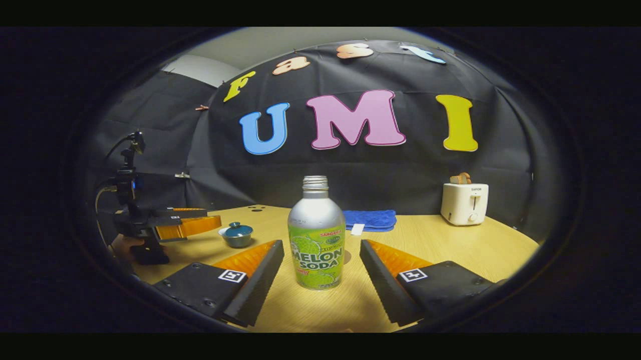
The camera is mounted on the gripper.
[INFO] the point at <349, 72> distance from lens: 62.3 cm
[INFO] foreground pick, the point at <230, 205> vs the point at <230, 238>: the point at <230, 238>
[INFO] the point at <424, 170> depth: 63.6 cm
[INFO] the point at <266, 196> depth from viewpoint: 90.9 cm
[INFO] nearer item, the point at <266, 90> vs the point at <194, 133>: the point at <266, 90>
[INFO] distance between the point at <424, 170> and the point at <230, 238>: 80.0 cm
[INFO] range the point at <230, 205> to the point at <194, 133>: 71.2 cm
